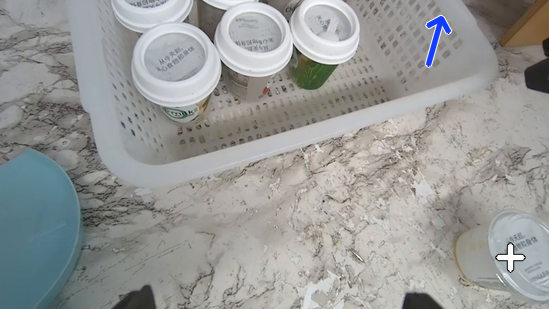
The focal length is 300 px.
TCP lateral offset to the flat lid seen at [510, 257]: Right by 8.0 inches
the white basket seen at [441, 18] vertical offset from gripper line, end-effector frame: Up by 2.1 inches
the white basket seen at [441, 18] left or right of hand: Right
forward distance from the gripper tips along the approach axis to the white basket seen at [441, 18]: 10.0 inches
